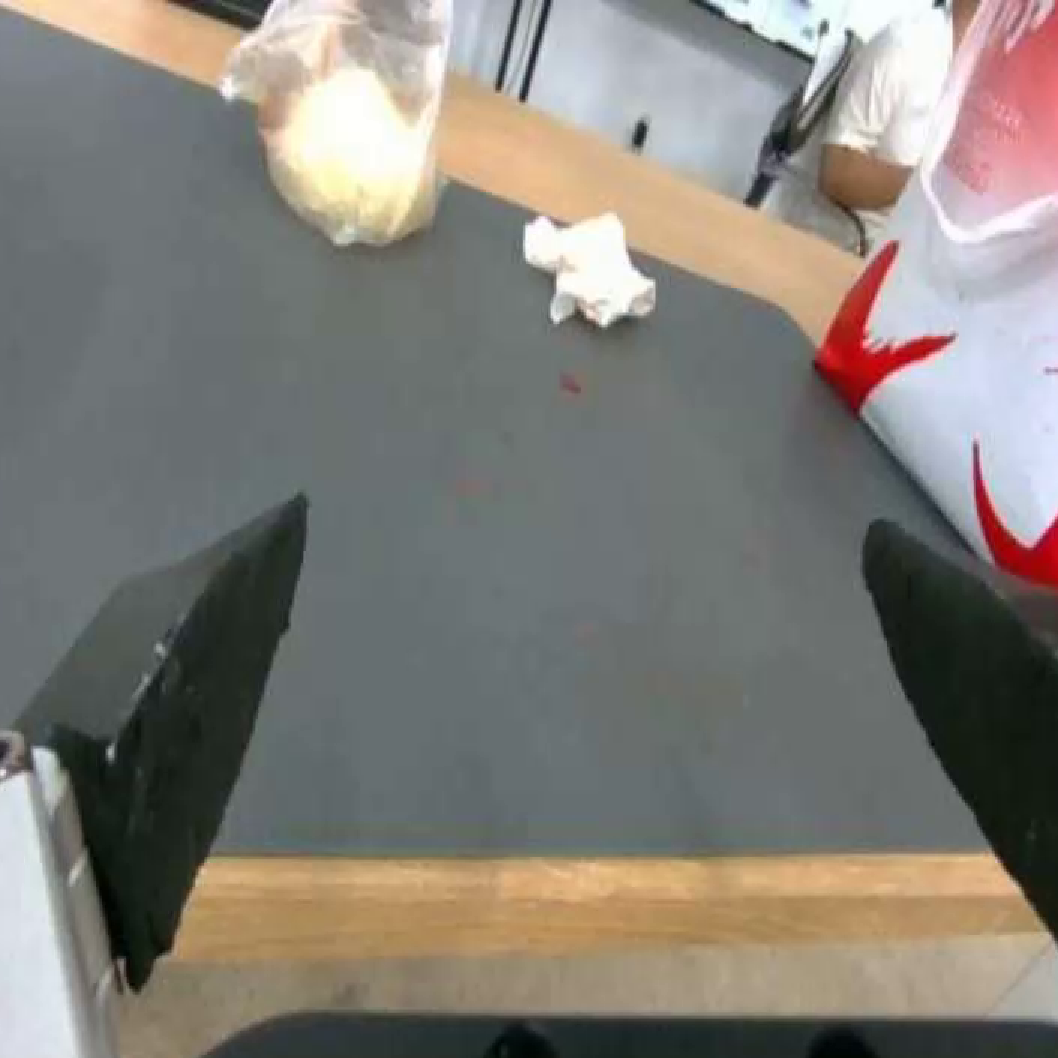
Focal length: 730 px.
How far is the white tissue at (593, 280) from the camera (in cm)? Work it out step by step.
True size: about 6.0 cm
Edge pixels: (570, 227), (612, 323)
Size in pixels = sqrt((612 - 570)^2 + (323 - 227)^2) = 105 px
Distance = focal length * true size / size in pixels = 730 * 6.0 / 105 = 41.7 cm
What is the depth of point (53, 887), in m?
0.065
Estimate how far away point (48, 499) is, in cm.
20.1
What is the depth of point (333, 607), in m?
0.216
